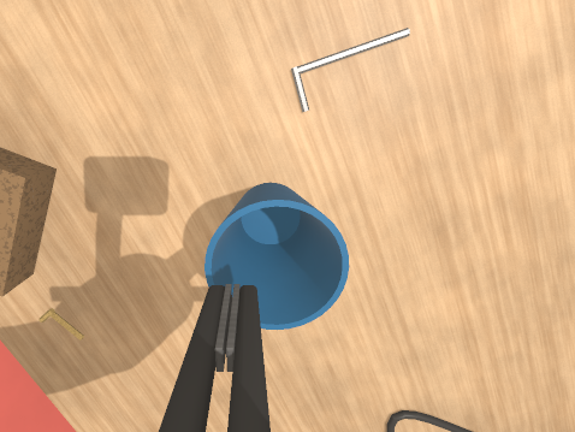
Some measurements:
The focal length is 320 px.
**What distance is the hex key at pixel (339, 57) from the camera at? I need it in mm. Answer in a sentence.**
From where the picture was taken, the hex key at pixel (339, 57) is about 191 mm away.

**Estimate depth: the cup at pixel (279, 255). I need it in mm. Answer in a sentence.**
The cup at pixel (279, 255) lies at roughly 210 mm from the camera.

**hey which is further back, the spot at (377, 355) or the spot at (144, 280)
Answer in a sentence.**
Between the spot at (377, 355) and the spot at (144, 280), the one lying at greater depth is the spot at (377, 355).

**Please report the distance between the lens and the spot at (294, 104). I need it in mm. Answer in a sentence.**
The estimated depth of the spot at (294, 104) from the camera is 200 mm.

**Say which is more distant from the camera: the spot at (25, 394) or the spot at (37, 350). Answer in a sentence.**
As for the spot at (25, 394) and the spot at (37, 350), the farther away is the spot at (25, 394).

